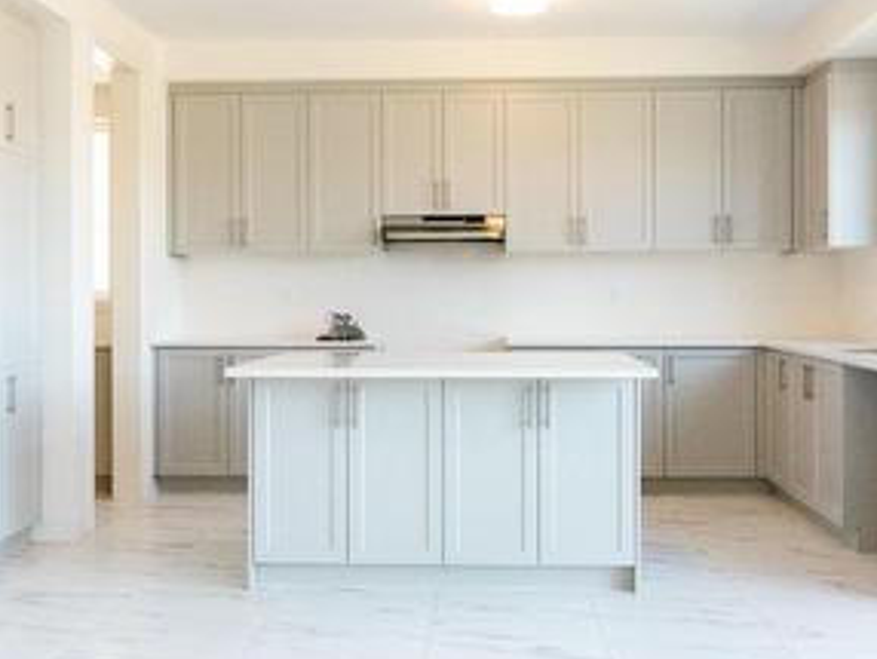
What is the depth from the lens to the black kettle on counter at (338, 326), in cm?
658.2
